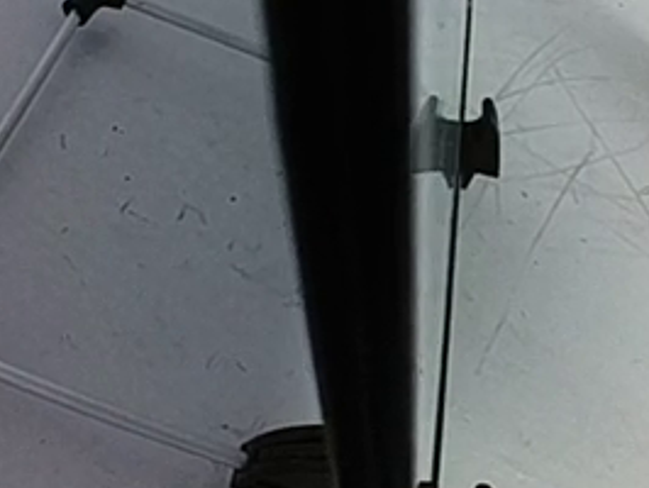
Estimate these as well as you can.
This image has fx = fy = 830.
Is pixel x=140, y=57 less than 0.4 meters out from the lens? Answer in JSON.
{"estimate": true}
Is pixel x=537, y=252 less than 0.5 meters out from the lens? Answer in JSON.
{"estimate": true}
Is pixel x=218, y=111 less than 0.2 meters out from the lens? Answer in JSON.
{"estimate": false}
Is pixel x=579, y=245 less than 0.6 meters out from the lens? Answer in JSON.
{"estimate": true}
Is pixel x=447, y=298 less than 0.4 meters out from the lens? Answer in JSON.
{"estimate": true}
